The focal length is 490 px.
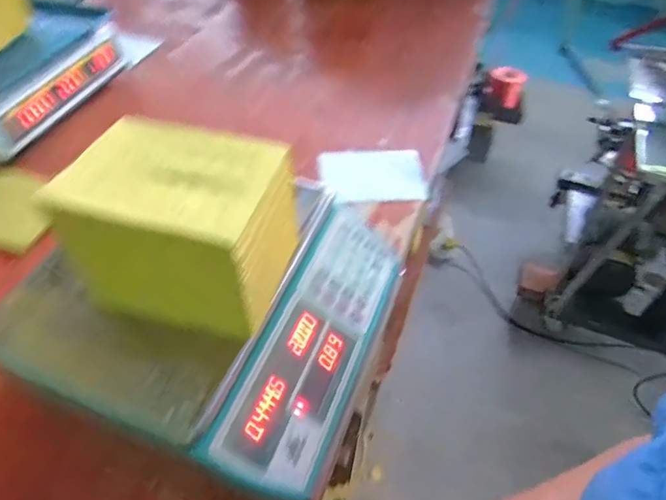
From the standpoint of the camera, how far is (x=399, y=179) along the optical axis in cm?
74.6

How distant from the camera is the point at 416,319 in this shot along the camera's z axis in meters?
1.58

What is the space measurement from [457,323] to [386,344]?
1.695 feet

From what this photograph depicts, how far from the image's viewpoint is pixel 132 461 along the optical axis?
44.5 centimetres

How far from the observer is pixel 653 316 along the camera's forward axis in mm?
1294

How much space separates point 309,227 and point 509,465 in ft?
4.19

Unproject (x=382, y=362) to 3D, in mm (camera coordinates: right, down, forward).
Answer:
(113, 254, 1114)

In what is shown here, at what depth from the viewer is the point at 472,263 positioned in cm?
172.5

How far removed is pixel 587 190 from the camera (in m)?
1.74

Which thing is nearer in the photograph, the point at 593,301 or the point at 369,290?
the point at 369,290

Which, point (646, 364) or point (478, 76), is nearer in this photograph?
point (646, 364)

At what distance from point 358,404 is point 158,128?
758 millimetres

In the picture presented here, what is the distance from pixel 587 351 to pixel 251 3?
4.592 ft

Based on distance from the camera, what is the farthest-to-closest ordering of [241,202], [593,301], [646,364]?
1. [646,364]
2. [593,301]
3. [241,202]

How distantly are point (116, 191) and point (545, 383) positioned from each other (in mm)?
1486

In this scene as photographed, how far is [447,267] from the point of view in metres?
1.69

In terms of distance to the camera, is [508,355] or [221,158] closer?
[221,158]

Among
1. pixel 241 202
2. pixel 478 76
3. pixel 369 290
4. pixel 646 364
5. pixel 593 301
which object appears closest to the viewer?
pixel 241 202

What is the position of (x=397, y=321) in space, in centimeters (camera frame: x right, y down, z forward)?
(15.6, 17.0, 117.7)

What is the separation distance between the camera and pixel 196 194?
1.194 feet

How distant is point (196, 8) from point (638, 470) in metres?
1.32

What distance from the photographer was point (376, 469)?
1.28 metres

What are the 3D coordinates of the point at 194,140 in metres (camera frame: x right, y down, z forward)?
(-0.118, -0.093, 0.410)
